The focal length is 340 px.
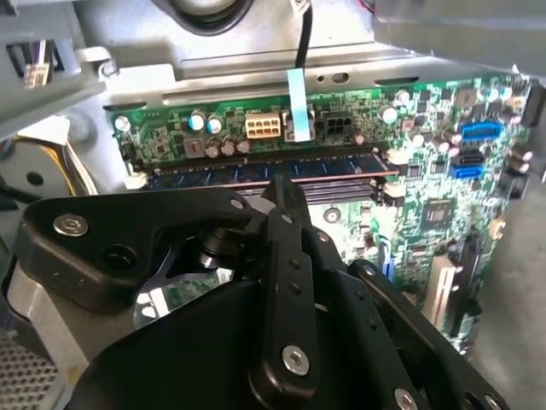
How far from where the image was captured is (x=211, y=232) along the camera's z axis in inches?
4.02

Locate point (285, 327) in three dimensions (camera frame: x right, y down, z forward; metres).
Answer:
(0.003, 0.025, 0.068)

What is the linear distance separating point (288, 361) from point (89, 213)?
5.3 centimetres

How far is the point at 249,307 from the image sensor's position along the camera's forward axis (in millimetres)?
80

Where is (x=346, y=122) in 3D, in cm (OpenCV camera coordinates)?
(4.1, -4.5, 18.5)

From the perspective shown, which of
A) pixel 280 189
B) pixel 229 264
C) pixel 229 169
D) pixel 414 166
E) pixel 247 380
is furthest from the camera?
pixel 414 166

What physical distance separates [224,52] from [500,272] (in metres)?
0.24

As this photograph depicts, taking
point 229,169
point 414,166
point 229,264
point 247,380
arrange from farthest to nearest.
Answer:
point 414,166 > point 229,169 > point 229,264 > point 247,380

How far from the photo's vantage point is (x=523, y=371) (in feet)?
0.76

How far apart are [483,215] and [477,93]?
8.6 centimetres

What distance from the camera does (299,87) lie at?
0.552 ft

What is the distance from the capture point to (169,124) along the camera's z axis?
0.623 feet

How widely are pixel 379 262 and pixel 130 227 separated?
201mm

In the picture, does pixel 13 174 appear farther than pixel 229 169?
Yes

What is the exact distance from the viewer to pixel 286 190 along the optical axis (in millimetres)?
144

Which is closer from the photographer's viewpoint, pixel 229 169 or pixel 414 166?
pixel 229 169

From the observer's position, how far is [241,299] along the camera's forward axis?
0.08 m

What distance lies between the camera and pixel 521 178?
8.03 inches

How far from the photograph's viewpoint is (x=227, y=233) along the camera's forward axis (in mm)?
105

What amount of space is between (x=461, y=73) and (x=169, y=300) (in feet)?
0.77

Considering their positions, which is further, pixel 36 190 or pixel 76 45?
pixel 36 190

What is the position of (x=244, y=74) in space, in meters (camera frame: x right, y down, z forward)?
(-0.016, -0.072, 0.188)

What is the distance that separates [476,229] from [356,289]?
177 mm
